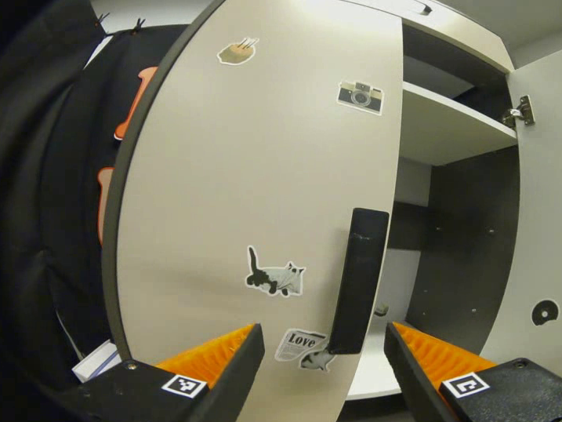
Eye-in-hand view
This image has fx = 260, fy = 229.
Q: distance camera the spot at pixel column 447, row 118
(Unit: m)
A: I'd estimate 0.279 meters.
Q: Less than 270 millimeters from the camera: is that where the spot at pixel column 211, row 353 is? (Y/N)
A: Y
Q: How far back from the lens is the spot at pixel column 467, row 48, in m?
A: Roughly 0.248 meters.
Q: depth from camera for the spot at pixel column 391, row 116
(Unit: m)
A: Approximately 0.228 meters.
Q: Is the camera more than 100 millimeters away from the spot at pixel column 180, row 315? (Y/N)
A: Y
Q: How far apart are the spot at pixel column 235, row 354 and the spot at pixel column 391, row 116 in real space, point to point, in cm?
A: Close to 27.0 centimeters.
